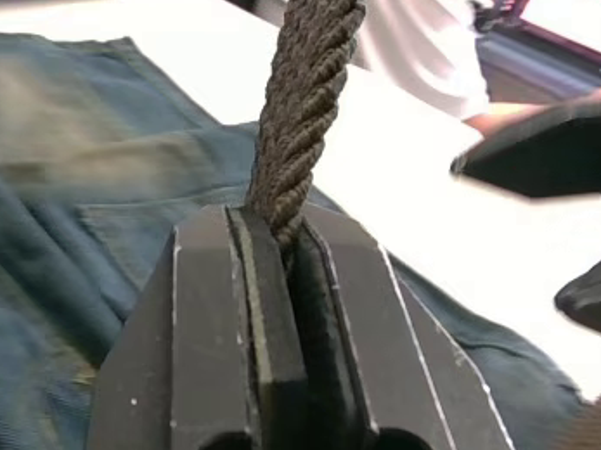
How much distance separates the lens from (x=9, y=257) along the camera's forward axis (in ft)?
0.802

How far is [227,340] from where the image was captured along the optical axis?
6.2 centimetres

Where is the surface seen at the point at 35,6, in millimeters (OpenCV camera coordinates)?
(-214, -178, 527)

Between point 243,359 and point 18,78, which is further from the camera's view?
point 18,78

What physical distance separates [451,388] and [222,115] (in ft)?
1.480

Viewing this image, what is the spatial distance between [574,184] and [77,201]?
0.208 meters

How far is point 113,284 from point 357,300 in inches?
8.34

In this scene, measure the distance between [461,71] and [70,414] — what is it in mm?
811

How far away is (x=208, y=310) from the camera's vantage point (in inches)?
2.54

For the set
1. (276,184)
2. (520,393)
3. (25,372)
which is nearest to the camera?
(276,184)

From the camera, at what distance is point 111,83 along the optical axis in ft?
1.464

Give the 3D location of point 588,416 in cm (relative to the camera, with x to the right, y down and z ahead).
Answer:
(11.0, 7.4, 27.9)

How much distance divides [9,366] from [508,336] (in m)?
0.256

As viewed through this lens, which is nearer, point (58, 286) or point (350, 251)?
point (350, 251)

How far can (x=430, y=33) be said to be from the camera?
0.901 m

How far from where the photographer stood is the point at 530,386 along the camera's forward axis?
12.88 inches

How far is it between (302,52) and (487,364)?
281 mm

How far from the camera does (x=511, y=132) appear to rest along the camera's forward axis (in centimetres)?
18.6

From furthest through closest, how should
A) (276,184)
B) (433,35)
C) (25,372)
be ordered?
(433,35) → (25,372) → (276,184)

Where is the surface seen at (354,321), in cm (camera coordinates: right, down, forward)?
(0.5, 0.9, 6.5)

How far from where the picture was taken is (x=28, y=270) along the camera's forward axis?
0.244 metres

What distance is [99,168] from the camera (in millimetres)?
343

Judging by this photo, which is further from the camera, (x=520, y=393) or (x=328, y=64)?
(x=520, y=393)
